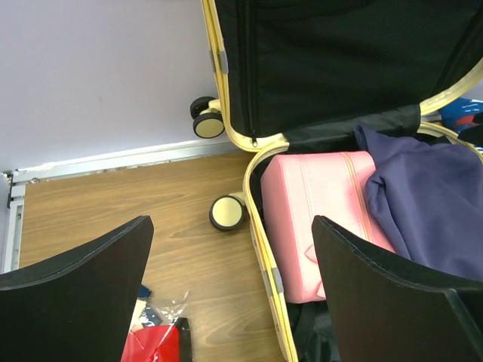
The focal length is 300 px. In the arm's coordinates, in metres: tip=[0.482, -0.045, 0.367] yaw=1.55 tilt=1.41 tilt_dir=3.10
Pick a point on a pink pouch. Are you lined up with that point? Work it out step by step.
Pink pouch: at (304, 186)
Going straight down, the gripper lands at: (214, 313)
Offset right in the picture: about 0.105 m
Offset up in the picture: about 0.133 m
Picture right, in the arm's axes = (cos(yaw), sin(yaw)) = (cos(1.55), sin(1.55)) = (0.021, 1.000)
Picture up, in the arm's axes = (-sin(yaw), cos(yaw)) = (-1.000, 0.021)
Move = offset right * picture right + offset up * picture up = 0.105 * (0.021, 1.000) + 0.133 * (-1.000, 0.021) = (-0.131, 0.108) m
Goal = tip + move = (0.482, -0.045) + (-0.131, 0.108) = (0.351, 0.063) m
Length of the move = sqrt((-0.131)^2 + 0.108^2) = 0.170 m
Lined up (within 0.02 m)? 0.170 >= 0.02, so no
